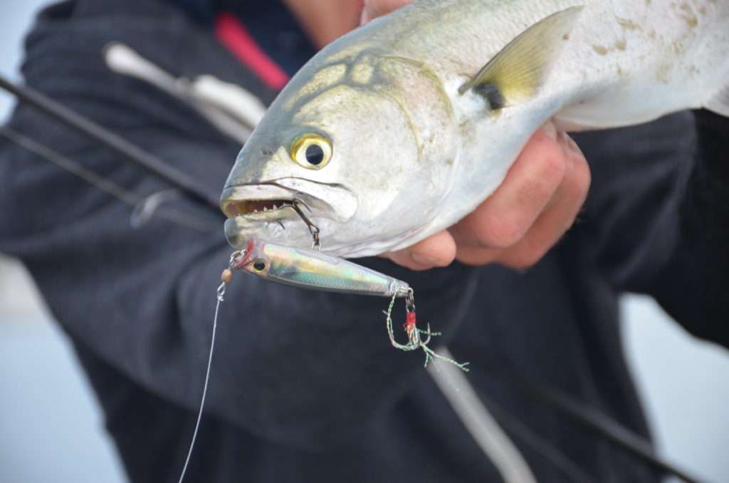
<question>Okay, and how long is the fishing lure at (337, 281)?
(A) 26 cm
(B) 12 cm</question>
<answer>(B) 12 cm</answer>
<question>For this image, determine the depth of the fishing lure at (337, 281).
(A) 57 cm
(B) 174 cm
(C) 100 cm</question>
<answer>(A) 57 cm</answer>
